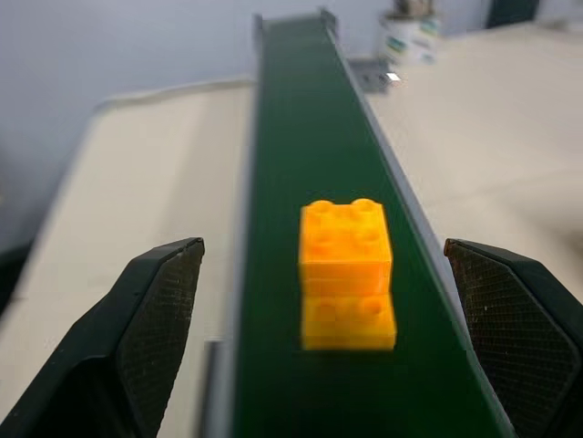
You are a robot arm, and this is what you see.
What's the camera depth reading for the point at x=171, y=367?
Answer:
7.7 centimeters
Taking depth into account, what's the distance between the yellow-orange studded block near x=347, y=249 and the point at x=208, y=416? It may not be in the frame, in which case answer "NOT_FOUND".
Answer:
6.4 centimeters
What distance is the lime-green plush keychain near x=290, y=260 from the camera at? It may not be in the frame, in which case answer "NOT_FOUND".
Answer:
NOT_FOUND
